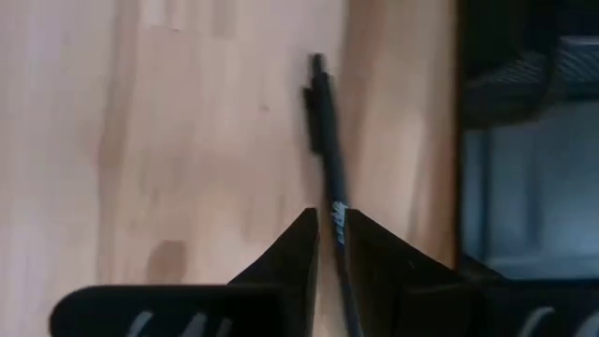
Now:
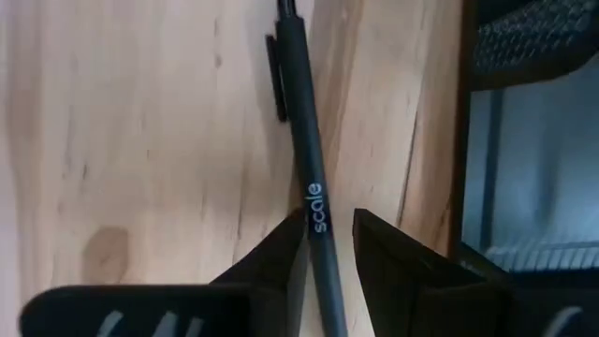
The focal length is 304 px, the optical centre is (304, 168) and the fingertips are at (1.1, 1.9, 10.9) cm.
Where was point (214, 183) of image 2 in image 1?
[257, 207]
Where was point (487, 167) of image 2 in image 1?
[481, 192]
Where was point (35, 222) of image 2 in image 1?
[111, 235]
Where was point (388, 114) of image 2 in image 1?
[399, 148]
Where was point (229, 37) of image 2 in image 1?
[273, 89]
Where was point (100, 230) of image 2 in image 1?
[162, 243]
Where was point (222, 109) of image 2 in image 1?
[266, 146]
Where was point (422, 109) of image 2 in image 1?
[426, 145]
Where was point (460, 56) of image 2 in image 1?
[456, 103]
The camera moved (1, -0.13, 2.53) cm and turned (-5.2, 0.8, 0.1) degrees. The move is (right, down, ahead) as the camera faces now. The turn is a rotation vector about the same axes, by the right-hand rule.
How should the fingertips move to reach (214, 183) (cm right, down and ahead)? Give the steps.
In image 1: (257, 207)
Lens distortion: small
Corrected for the turn = (257, 207) rotated by (5.2, -0.8, -0.1) degrees = (253, 179)
Disparity in x = 253 - 214 = 39 px
Pixels from centre = 253 - 304 = -51 px
Depth = (focal length · move right - pixels from centre · move ahead) / disparity = (304 · 1 - (-51) · 2.53) / 39 = (304 - (-129.03)) / 39 = 433.03 / 39 = 11.1 cm
Right of the camera = (x - centre x) · depth / focal length = (214 - 304) · 11.1 / 304 = -3.3 cm
Down from the camera = (y - centre y) · depth / focal length = (183 - 168) · 11.1 / 304 = 0.5 cm
From the fingertips = (right, down, depth) - fingertips = (-3.3, 0.5, 11.1) - (1.1, 1.9, 10.9) = (-4.4, -1.4, 0.2) cm
Between the fingers? maybe
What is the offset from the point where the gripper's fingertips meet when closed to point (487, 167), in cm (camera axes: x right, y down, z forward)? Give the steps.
In image 1: (481, 192)
Lens distortion: small
Corrected for the turn = (481, 192) rotated by (5.2, -0.8, -0.1) degrees = (475, 164)
Disparity in x = 475 - 487 = -12 px
Pixels from centre = 475 - 304 = 171 px
Depth = (focal length · move right - pixels from centre · move ahead) / disparity = (304 · 1 - 171 · 2.53) / (-12) = (304 - 432.63) / (-12) = -128.63 / (-12) = 10.7 cm
Right of the camera = (x - centre x) · depth / focal length = (487 - 304) · 10.7 / 304 = 6.4 cm
Down from the camera = (y - centre y) · depth / focal length = (167 - 168) · 10.7 / 304 = 0.0 cm
From the fingertips = (right, down, depth) - fingertips = (6.4, 0.0, 10.7) - (1.1, 1.9, 10.9) = (5.3, -1.9, -0.2) cm
Between the fingers? no
